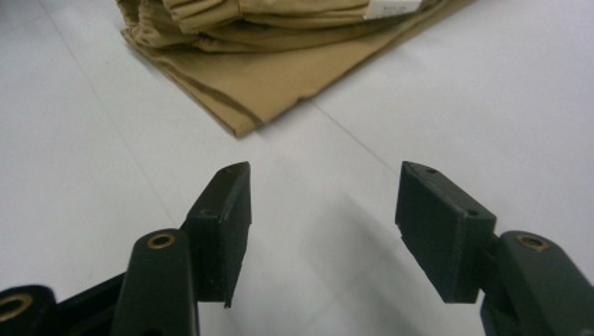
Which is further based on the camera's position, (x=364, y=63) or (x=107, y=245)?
(x=364, y=63)

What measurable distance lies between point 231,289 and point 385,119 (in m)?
0.116

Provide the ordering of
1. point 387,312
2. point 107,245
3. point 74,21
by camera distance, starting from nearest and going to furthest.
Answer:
point 387,312 < point 107,245 < point 74,21

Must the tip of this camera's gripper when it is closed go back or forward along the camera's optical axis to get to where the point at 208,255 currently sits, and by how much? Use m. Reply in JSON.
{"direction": "back", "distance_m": 0.043}

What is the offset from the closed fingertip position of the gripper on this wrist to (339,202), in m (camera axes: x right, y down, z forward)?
(0.011, 0.009, 0.024)

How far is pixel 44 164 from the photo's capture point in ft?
0.544

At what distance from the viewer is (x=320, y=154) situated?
0.150m

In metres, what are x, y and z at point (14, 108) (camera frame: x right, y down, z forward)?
(-0.178, -0.037, 0.192)

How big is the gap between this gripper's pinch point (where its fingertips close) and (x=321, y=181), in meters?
0.031

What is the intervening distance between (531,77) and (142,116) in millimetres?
217

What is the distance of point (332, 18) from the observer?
173 millimetres

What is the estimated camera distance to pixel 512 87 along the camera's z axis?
159mm

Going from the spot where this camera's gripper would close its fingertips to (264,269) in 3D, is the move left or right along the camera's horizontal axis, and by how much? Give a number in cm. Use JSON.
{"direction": "left", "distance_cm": 2.2}

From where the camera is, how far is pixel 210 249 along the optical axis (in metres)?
0.069

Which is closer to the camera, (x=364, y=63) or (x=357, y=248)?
(x=357, y=248)

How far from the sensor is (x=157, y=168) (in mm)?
156

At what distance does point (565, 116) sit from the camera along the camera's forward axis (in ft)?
0.481

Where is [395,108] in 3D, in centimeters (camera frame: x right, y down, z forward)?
(5.2, -3.1, 15.9)

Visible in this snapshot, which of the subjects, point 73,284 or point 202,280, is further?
point 73,284

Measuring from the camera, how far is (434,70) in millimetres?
170

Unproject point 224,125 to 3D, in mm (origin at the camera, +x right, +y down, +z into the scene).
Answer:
(-39, -23, 166)

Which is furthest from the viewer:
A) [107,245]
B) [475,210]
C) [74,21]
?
[74,21]

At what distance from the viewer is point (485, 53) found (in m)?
0.173

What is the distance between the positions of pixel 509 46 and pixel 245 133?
159 millimetres

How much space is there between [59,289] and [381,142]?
158 mm

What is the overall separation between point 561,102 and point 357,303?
0.142 m

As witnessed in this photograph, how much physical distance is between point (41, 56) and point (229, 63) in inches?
5.89
